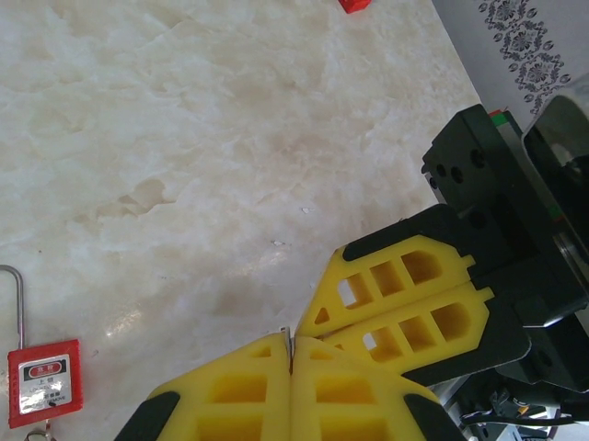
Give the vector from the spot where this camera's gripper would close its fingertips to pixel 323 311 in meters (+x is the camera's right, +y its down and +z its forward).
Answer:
(0.011, -0.003, 0.033)

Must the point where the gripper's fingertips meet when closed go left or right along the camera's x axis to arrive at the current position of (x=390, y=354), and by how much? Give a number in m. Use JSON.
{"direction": "right", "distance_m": 0.033}

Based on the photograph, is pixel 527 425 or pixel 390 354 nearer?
pixel 390 354

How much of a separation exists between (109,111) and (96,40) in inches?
2.77

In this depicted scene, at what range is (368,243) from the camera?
12.2cm

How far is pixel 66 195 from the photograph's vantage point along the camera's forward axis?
0.279 m

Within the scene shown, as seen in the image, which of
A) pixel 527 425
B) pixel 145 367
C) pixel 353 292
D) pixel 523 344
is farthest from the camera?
pixel 527 425

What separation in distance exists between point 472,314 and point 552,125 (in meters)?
0.058

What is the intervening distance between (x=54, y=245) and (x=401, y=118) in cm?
43.8

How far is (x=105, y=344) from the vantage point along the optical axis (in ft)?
0.870

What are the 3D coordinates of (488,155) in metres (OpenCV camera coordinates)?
(0.064, -0.022, 0.114)

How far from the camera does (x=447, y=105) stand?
0.569m

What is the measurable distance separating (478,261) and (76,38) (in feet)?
1.192

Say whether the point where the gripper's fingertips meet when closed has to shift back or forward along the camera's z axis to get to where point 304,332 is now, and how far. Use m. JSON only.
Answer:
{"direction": "forward", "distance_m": 0.032}

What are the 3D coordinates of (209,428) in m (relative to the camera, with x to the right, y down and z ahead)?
(-0.013, 0.035, 0.061)

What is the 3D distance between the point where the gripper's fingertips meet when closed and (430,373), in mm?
49

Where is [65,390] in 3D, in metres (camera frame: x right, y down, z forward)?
(-0.143, 0.107, 0.231)

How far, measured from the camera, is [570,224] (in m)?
0.108

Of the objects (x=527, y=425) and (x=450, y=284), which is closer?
(x=450, y=284)

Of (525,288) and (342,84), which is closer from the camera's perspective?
(525,288)

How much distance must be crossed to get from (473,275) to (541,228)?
24 mm

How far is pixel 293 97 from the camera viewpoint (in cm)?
41.7

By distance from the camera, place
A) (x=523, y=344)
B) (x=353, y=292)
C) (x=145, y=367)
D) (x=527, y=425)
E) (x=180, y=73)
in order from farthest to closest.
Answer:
(x=527, y=425) > (x=180, y=73) > (x=145, y=367) > (x=353, y=292) > (x=523, y=344)

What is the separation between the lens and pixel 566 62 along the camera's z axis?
0.563m

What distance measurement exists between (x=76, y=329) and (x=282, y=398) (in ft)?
0.828

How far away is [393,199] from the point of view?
451mm

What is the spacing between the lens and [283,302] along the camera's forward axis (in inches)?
13.52
